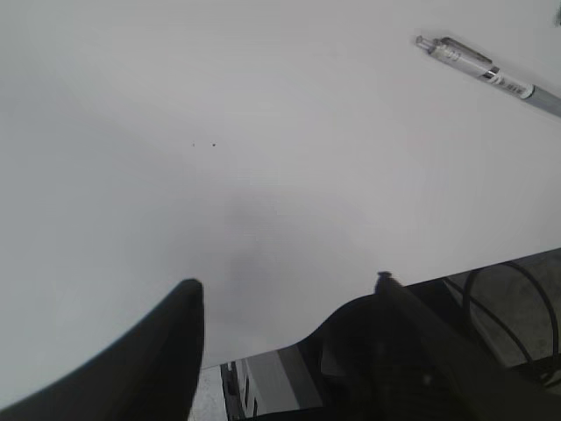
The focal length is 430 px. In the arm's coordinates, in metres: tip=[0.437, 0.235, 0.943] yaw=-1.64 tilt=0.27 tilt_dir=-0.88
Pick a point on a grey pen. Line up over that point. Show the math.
Grey pen: pixel (447, 50)
Going straight down, the gripper lands at: (233, 196)
Gap right in the picture ≈ 0.147 m
Gap up in the picture ≈ 0.098 m
Picture right, in the arm's axes = (cos(yaw), sin(yaw)) = (cos(-1.64), sin(-1.64)) = (-0.069, -0.998)
Picture up, in the arm's axes = (-sin(yaw), cos(yaw)) = (0.998, -0.069)
Move = gap right × picture right + gap up × picture up = 0.147 × (-0.069, -0.998) + 0.098 × (0.998, -0.069) = (0.088, -0.153) m
Target = tip + move = (0.437, 0.235) + (0.088, -0.153) = (0.525, 0.082) m
Distance to move = √(0.088² + (-0.153)²) = 0.177 m
Lined up to begin with (within 0.02 m)? 0.177 ≥ 0.02, so no
